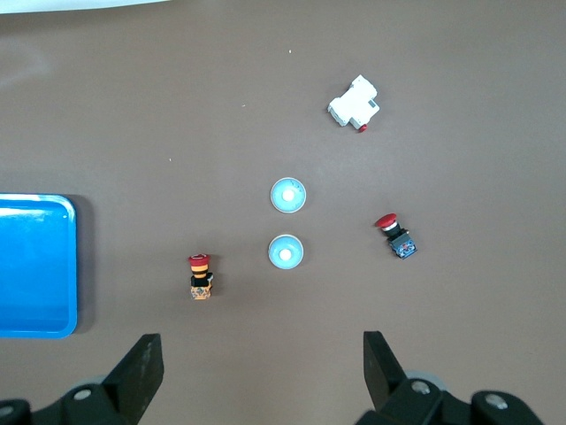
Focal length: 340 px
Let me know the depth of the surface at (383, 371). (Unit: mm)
~117 millimetres.
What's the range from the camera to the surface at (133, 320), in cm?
~65.1 centimetres.
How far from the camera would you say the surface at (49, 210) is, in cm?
~63.3 centimetres.
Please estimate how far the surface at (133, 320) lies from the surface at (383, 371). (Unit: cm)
~64.2 centimetres.
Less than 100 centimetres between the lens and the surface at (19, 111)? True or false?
True.
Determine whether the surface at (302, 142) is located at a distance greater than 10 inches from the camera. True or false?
True.
